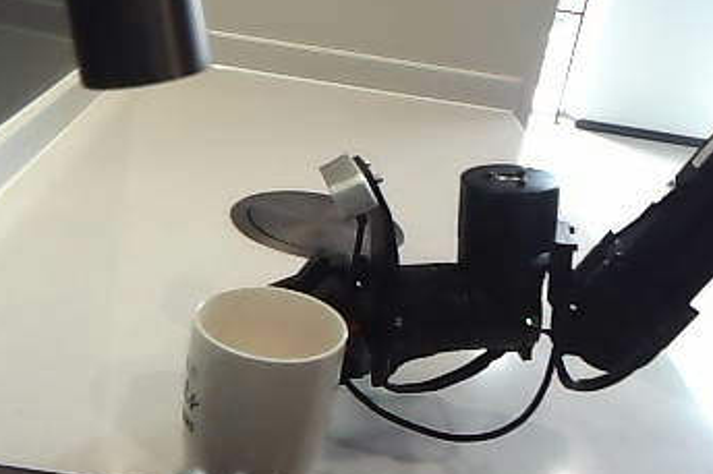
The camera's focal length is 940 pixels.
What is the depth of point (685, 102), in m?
3.85
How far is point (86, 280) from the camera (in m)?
0.72
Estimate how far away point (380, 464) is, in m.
0.56
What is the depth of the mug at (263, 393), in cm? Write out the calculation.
True span ≈ 7.6 cm
Edges: (187, 379), (328, 405)
Span in the image = √((328 - 187)² + (405 - 379)²) = 143 px
Distance = focal length · true span / span in the image = 940 · 7.6 / 143 = 50.0 cm
